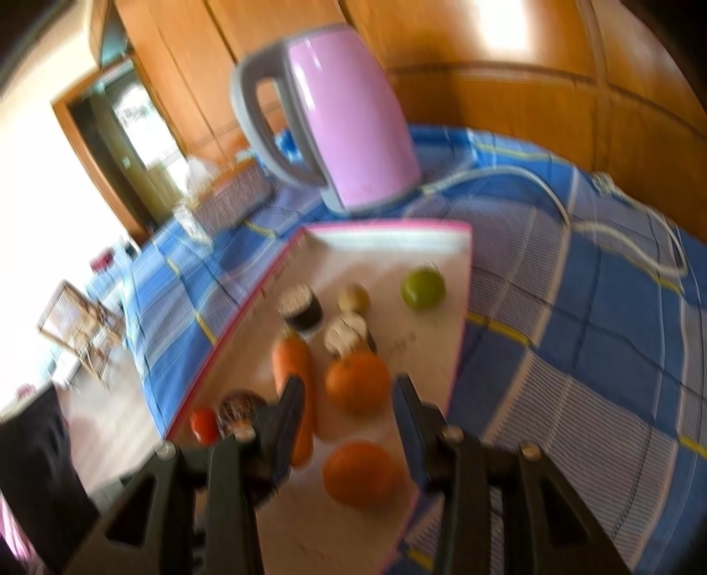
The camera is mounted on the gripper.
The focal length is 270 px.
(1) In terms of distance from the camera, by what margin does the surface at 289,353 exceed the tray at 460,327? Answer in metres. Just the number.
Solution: 0.03
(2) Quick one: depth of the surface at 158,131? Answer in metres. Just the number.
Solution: 2.35
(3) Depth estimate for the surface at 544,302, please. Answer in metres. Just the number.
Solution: 0.18
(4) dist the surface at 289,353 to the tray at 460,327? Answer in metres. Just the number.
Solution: 0.11
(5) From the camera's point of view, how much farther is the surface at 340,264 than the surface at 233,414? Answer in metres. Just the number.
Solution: 0.10
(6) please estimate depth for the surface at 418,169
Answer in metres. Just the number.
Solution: 0.31
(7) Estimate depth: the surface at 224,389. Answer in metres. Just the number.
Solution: 0.22
